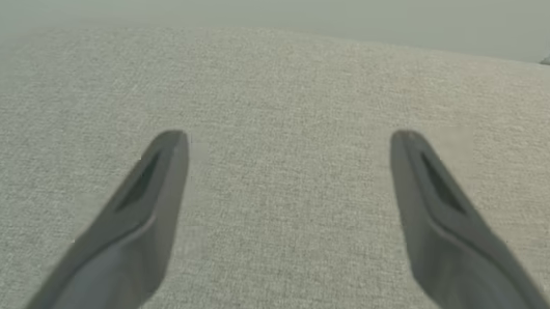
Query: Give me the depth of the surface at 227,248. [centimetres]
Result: Approx. 25.6 centimetres.
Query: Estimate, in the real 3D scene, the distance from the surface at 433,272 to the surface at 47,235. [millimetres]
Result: Approx. 225 millimetres.
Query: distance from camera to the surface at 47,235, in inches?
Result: Approx. 10.1 inches.
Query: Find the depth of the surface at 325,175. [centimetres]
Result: Approx. 29.8 centimetres.
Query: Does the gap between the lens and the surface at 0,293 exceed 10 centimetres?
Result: Yes.
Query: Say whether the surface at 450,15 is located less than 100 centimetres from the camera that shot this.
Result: Yes.
